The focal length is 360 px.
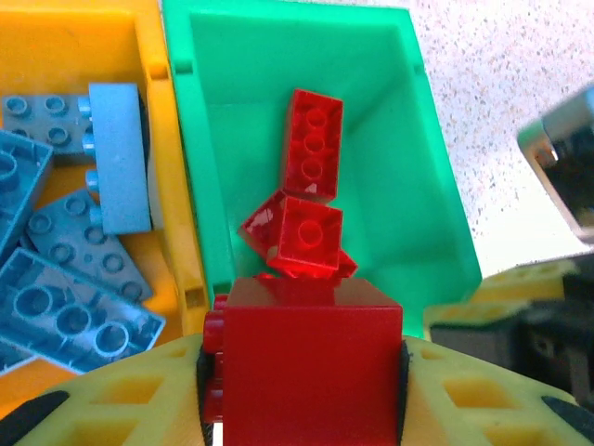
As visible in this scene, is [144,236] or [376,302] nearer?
[376,302]

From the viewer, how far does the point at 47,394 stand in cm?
6.2

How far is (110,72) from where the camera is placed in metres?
0.174

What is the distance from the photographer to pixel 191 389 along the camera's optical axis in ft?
0.233

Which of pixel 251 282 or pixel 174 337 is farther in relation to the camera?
pixel 174 337

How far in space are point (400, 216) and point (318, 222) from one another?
55 millimetres

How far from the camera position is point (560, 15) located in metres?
0.339

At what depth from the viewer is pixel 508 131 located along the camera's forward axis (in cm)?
29.2

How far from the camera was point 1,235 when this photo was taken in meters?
0.150

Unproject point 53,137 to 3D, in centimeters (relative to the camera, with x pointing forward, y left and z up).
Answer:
(17.7, 12.0, 4.2)

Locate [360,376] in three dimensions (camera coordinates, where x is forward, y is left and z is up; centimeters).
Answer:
(7.7, -1.4, -3.3)

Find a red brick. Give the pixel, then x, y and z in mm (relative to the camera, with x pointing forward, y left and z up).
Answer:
[306, 339], at (76, -2, -25)

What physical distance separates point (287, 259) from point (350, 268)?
0.152ft

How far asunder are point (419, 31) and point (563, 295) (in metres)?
0.236

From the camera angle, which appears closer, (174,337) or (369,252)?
(174,337)

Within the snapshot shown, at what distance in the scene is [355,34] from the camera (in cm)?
18.6

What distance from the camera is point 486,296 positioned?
161mm

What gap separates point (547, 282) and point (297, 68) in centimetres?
16.2
